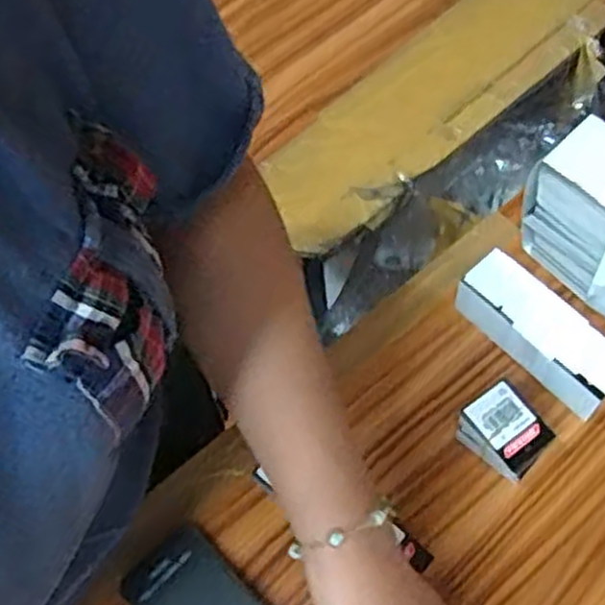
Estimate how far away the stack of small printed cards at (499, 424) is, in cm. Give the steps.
Edges: (467, 403), (535, 460)
Real size ≈ 5.7 cm
Size in the image = √((535 - 467)² + (460 - 403)²) = 89 px
Focal length ≈ 770 px
Depth = focal length × real size / size in the image = 770 × 5.7 / 89 = 49.3 cm
